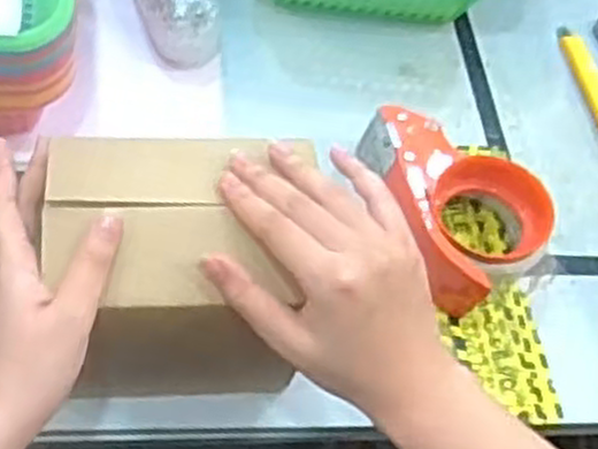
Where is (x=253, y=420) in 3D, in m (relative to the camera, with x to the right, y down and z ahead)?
(-0.031, 0.126, 0.569)

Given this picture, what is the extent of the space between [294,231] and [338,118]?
272 mm

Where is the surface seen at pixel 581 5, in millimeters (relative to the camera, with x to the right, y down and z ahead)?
(244, -194, 790)

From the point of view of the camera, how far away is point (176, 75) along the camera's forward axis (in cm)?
66.9

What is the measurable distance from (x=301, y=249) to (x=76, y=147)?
0.135 meters

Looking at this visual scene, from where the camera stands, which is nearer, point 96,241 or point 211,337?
point 96,241

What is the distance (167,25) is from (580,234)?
1.141 ft

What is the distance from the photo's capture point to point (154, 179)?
0.451m

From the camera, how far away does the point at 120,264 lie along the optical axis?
1.401 feet

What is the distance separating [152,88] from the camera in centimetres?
65.8

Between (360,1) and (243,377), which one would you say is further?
(360,1)

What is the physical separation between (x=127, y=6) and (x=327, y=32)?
0.171m

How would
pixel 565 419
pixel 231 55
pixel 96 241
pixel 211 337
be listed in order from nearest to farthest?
pixel 96 241, pixel 211 337, pixel 565 419, pixel 231 55

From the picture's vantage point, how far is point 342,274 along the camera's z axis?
40.4 cm

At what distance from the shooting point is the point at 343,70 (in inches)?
27.88

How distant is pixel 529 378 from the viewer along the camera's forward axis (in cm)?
61.9

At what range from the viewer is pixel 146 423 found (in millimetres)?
552

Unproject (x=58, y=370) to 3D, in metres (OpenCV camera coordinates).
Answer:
(-0.112, 0.068, 0.393)

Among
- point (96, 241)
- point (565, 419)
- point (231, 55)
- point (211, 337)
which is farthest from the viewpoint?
point (231, 55)

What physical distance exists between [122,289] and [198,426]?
16.6cm

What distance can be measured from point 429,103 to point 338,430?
274mm

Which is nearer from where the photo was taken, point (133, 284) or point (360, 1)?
point (133, 284)

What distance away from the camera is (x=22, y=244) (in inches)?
16.32
